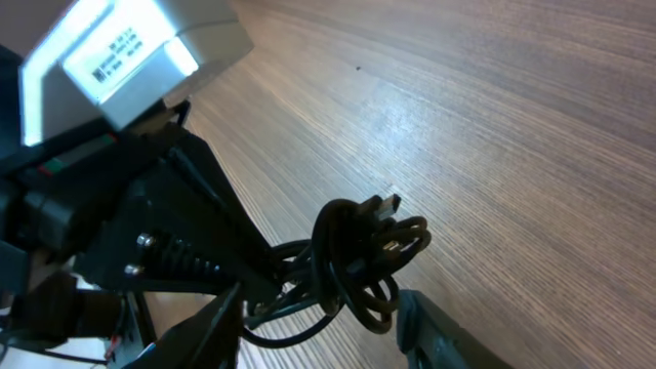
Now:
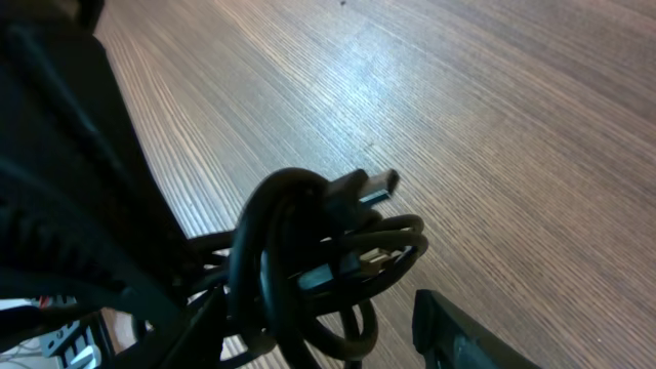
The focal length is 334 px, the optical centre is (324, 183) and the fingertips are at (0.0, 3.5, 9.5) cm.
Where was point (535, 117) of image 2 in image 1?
[532, 149]
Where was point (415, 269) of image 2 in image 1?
[437, 293]
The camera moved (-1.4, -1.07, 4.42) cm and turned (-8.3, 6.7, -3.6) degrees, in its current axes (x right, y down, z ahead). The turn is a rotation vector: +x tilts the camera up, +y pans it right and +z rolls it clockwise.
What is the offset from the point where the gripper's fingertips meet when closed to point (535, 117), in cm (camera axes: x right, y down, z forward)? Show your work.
In image 1: (532, 149)
Lens distortion: small
Without the rotation = (532, 149) rotated by (8.3, -6.7, 3.6) degrees = (488, 114)
Parallax in x = 488 - 535 = -47 px
Pixels from centre = 488 - 324 = 164 px
Depth = (focal length * move right - pixels from centre * move ahead) / parallax = (334 * (-1.4) - 164 * 4.42) / (-47) = (-467.6 - 724.88) / (-47) = -1192.48 / (-47) = 25.4 cm
Right of the camera ≈ 16.3 cm
Down from the camera ≈ -5.1 cm
From the fingertips = (right, down, depth) - fingertips = (16.3, -5.1, 25.4) - (0.0, 3.5, 9.5) = (16.3, -8.6, 15.9) cm
If I closed now, would that point be between the fingertips? no
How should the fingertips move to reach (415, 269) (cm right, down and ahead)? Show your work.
In image 1: (437, 293)
Lens distortion: small
Without the rotation = (437, 293) rotated by (8.3, -6.7, 3.6) degrees = (387, 244)
Parallax in x = 387 - 415 = -28 px
Pixels from centre = 387 - 324 = 63 px
Depth = (focal length * move right - pixels from centre * move ahead) / parallax = (334 * (-1.4) - 63 * 4.42) / (-28) = (-467.6 - 278.46) / (-28) = -746.06 / (-28) = 26.6 cm
Right of the camera = (x - centre x) * depth / focal length = (415 - 324) * 26.6 / 334 = 7.2 cm
Down from the camera = (y - centre y) * depth / focal length = (269 - 183) * 26.6 / 334 = 6.8 cm
From the fingertips = (right, down, depth) - fingertips = (7.2, 6.8, 26.6) - (0.0, 3.5, 9.5) = (7.2, 3.3, 17.1) cm
If I closed now, would that point be between the fingertips? no
